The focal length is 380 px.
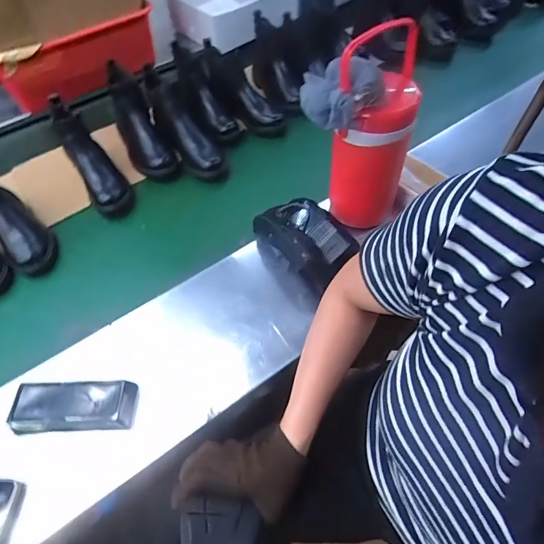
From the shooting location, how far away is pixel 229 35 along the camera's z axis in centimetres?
109.3

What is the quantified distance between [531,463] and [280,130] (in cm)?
85.0

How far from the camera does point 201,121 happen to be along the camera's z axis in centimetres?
85.5

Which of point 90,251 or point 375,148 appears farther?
point 90,251

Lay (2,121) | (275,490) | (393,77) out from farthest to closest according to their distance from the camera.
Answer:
(2,121) > (393,77) > (275,490)

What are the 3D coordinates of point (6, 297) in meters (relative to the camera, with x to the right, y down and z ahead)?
(-0.500, 0.048, 0.718)

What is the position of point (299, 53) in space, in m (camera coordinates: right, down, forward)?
(0.075, -0.596, 1.042)

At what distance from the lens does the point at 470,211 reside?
23.2 centimetres

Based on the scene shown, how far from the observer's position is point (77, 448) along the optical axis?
535 millimetres

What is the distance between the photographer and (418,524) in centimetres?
36.9

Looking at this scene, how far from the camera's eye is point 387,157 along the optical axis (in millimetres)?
568

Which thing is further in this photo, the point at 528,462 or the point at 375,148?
the point at 375,148

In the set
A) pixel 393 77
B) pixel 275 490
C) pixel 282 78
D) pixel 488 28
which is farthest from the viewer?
pixel 488 28

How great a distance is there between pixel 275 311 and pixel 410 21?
44.9 centimetres

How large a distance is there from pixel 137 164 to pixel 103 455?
59.1 centimetres

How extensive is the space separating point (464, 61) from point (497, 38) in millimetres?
249

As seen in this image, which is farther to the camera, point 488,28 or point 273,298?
point 488,28

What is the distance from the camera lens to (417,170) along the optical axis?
0.701 meters

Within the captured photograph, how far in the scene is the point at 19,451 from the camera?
0.521 m

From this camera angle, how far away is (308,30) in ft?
3.249

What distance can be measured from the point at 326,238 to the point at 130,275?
390 millimetres

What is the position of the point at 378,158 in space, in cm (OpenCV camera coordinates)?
(15.8, -16.9, 56.8)

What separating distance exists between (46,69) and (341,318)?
94.3 cm
